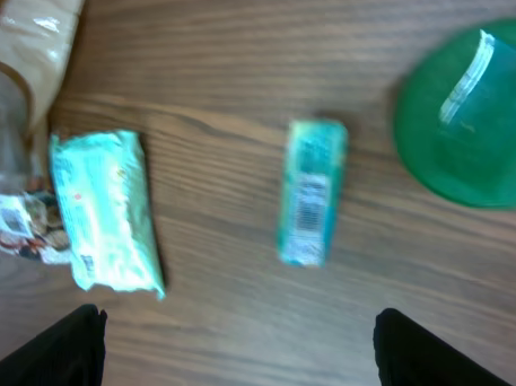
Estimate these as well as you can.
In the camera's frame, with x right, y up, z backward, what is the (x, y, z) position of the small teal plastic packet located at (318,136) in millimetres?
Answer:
[33, 27, -177]
